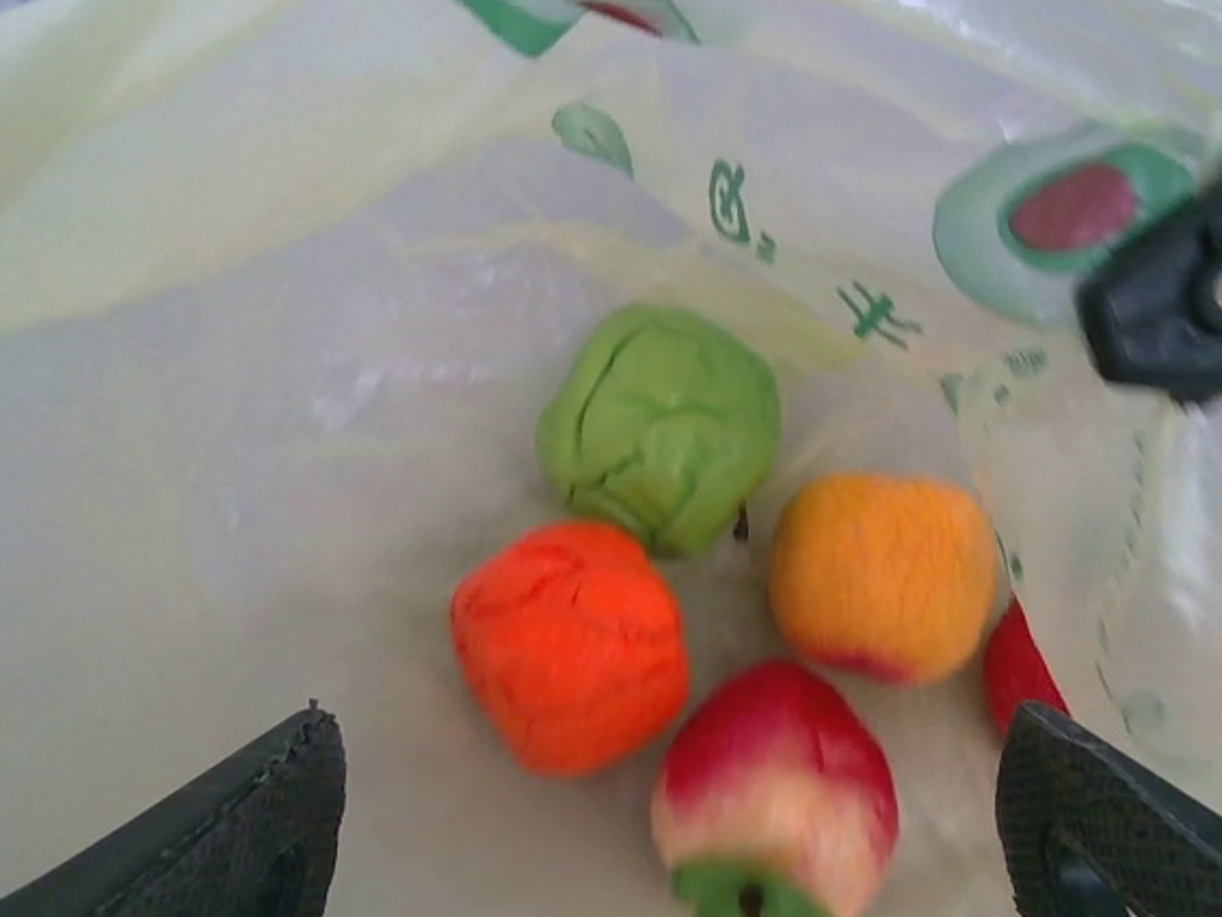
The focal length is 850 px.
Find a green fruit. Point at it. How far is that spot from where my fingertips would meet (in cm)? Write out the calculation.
Where the fingertips would meet: at (671, 752), depth ≈ 9.6 cm
Green fruit: at (658, 424), depth ≈ 22.8 cm
Forward = object depth - fingertip depth = 22.8 - 9.6 = 13.2 cm
Right of the fingertips ≈ -0.2 cm
Down from the fingertips ≈ -4.2 cm
Straight-line distance = sqrt(forward^2 + right^2 + down^2) = sqrt(13.2^2 + (-0.2)^2 + (-4.2)^2) = 13.9 cm
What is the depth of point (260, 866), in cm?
7.8
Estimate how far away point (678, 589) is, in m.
0.266
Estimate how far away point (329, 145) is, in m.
0.342
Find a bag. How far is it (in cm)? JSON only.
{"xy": [230, 479], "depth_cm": 25.1}
